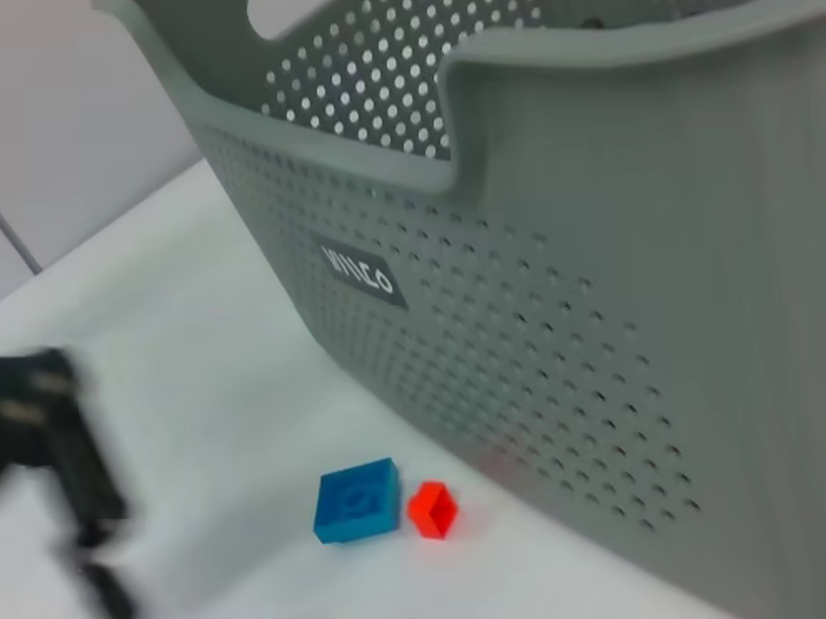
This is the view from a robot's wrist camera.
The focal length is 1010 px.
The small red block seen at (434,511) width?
1.8 centimeters.
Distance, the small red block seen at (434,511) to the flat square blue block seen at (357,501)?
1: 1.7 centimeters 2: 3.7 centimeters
2
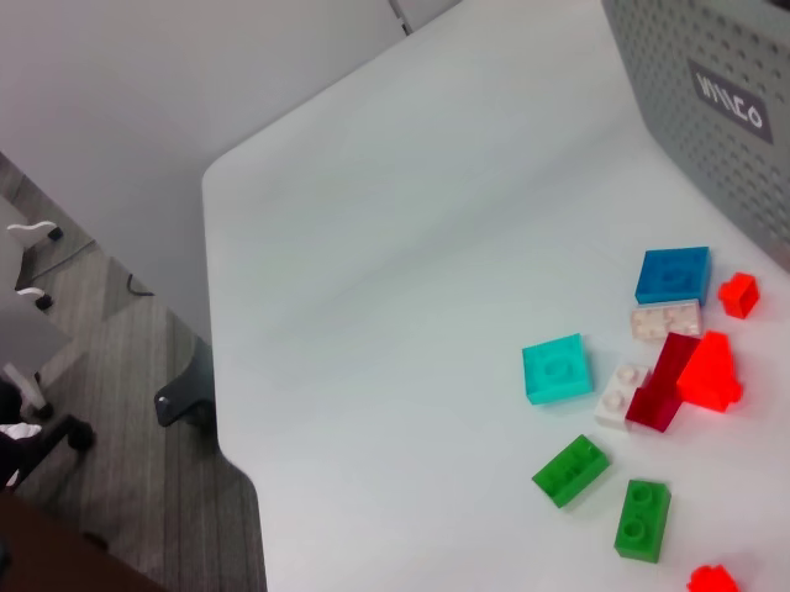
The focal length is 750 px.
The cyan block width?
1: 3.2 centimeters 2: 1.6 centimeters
1
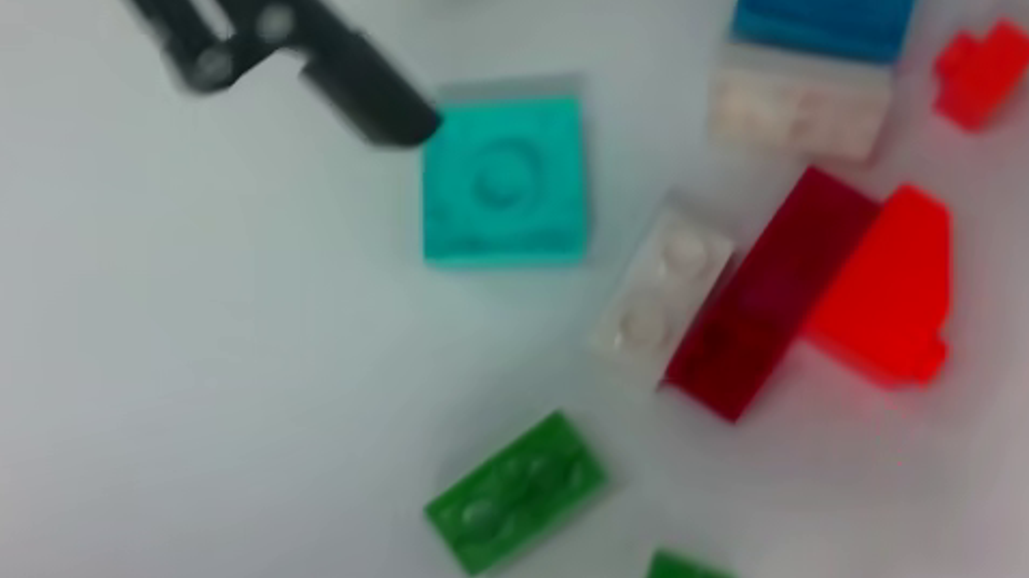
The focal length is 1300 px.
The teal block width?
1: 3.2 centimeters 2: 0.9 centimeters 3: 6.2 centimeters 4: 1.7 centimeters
1
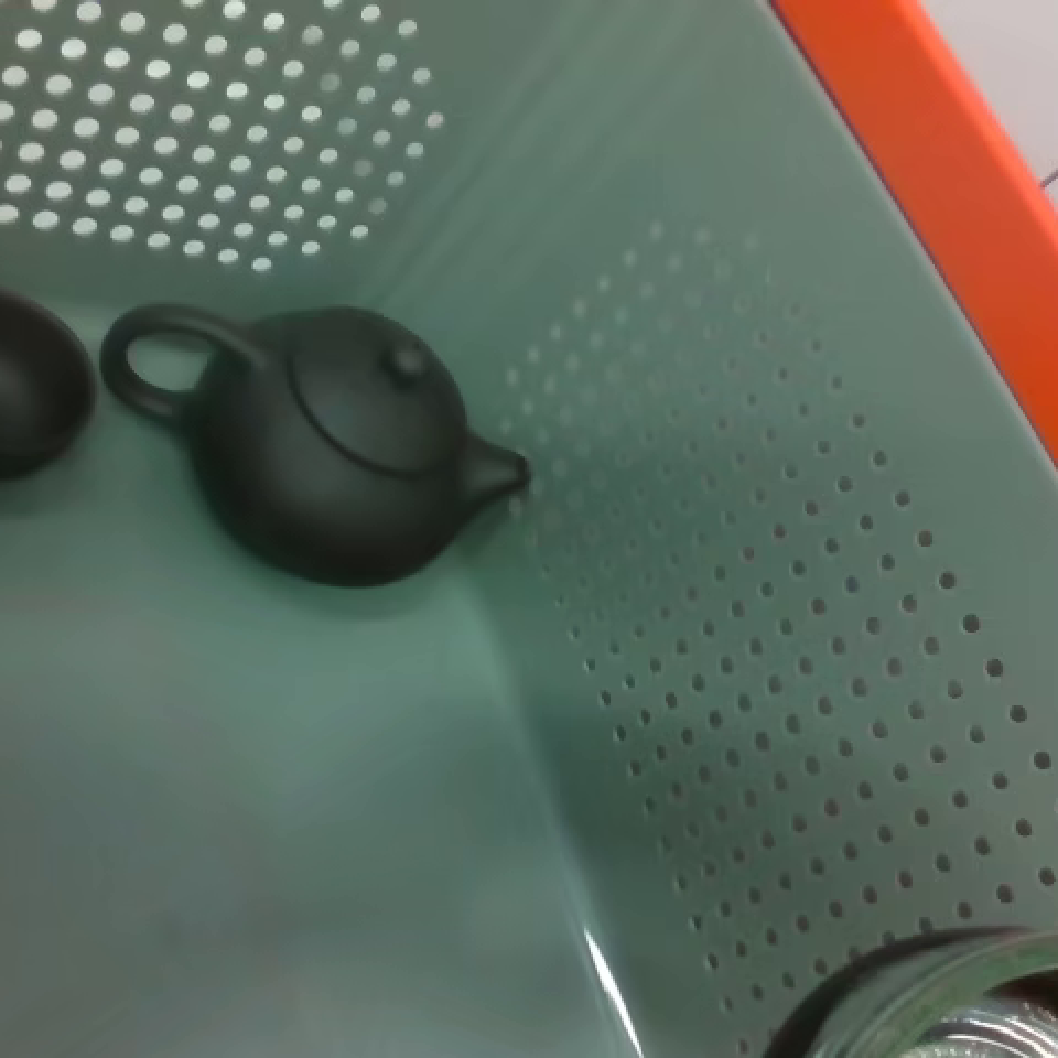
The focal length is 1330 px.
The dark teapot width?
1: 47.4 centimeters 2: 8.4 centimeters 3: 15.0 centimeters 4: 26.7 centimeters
2
